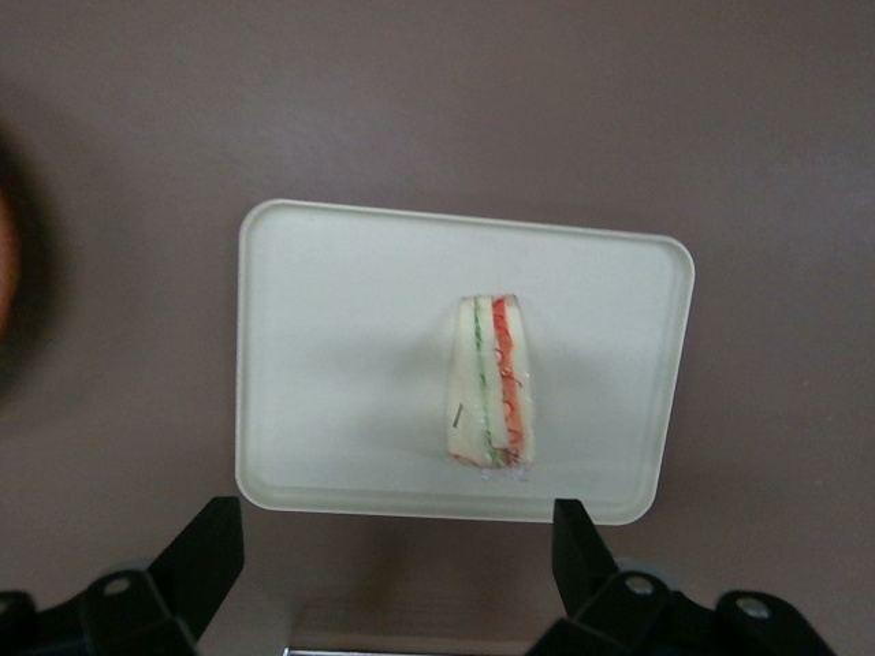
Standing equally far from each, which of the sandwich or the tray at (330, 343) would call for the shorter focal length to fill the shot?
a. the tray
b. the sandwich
a.

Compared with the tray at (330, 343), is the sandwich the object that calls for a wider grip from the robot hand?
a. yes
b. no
b.

